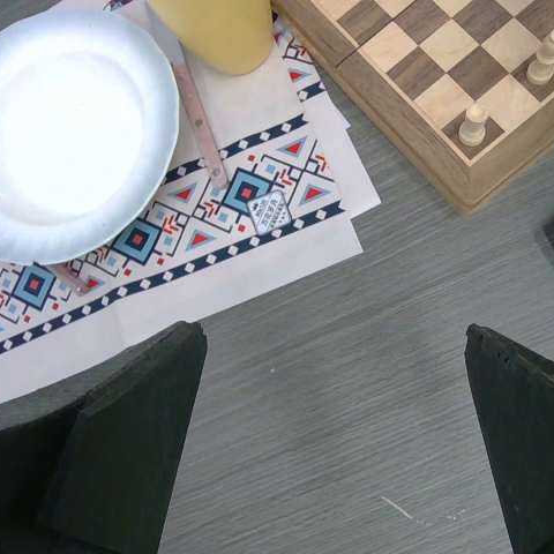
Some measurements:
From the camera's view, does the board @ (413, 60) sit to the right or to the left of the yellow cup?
right
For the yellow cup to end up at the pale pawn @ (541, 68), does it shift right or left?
right
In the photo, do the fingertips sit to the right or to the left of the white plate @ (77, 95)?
right
